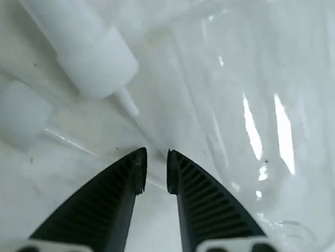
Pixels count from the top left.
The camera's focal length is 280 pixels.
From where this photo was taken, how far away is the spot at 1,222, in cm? approx. 14.5 cm
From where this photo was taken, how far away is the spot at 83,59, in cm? approx. 10.8 cm
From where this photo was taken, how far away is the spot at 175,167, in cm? approx. 12.2 cm
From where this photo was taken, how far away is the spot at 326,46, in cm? approx. 12.6 cm
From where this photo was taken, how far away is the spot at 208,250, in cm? approx. 7.4 cm
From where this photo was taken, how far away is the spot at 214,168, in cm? approx. 14.4 cm
